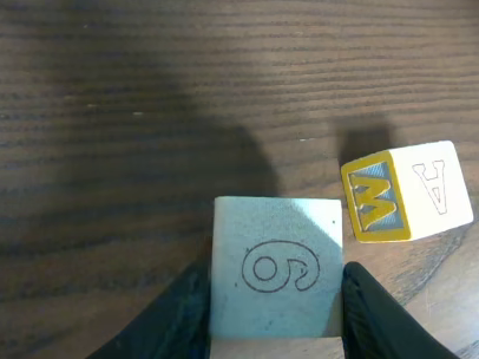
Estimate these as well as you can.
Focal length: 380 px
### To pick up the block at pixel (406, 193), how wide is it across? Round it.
It's about 1 inch across.

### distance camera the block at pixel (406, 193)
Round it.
Around 5 inches.

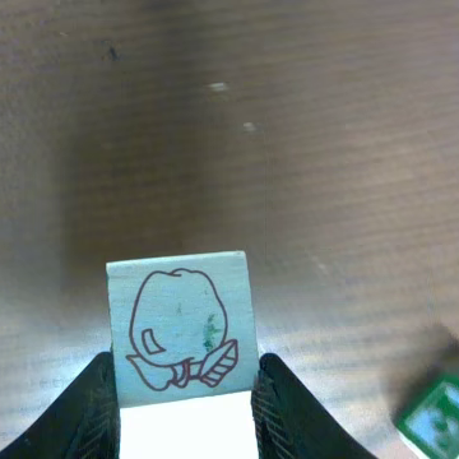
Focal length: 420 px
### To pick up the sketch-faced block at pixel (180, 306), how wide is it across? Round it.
It's about 1 inch across.

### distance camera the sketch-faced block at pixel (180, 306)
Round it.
Around 3 inches.

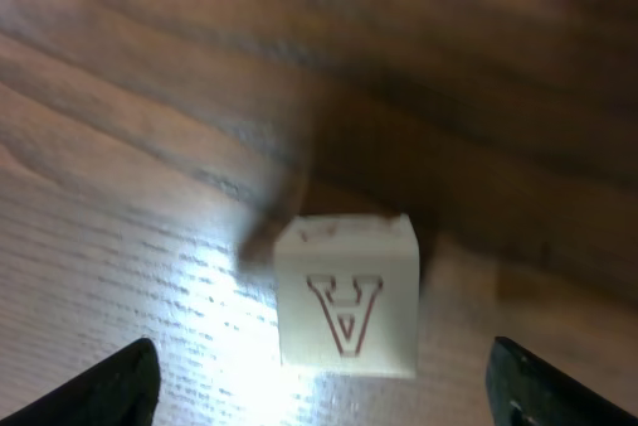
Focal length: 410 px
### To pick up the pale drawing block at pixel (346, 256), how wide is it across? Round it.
It's about 1 inch across.

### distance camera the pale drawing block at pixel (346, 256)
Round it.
Around 3 inches.

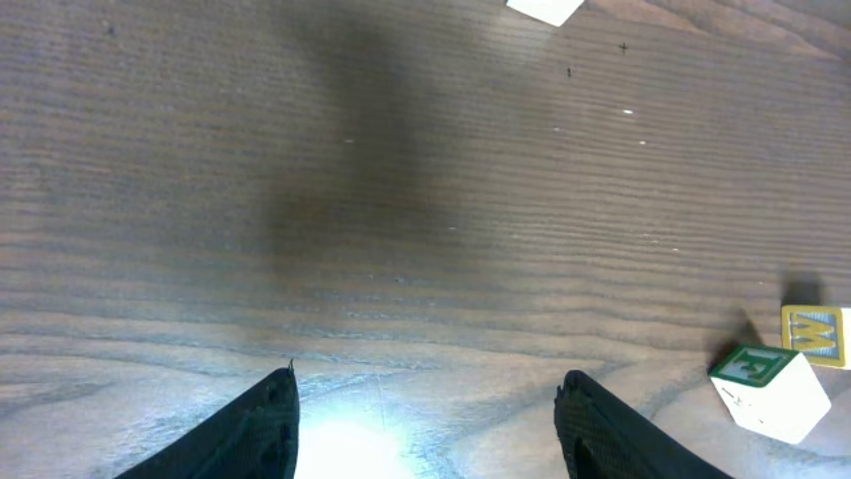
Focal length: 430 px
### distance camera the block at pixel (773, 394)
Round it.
Around 8 inches.

